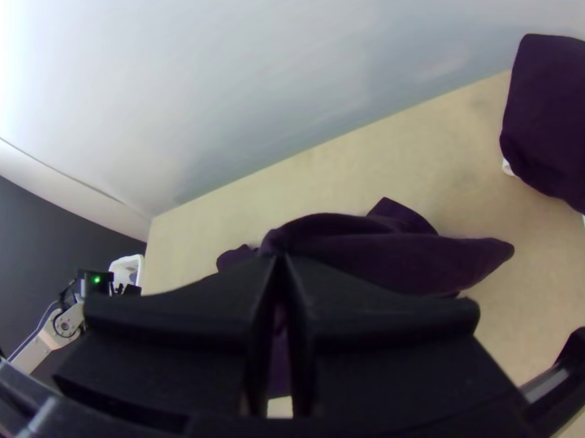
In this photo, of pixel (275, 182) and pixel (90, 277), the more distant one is pixel (275, 182).
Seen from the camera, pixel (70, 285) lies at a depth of 355 millimetres.
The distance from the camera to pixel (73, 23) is 311 millimetres.
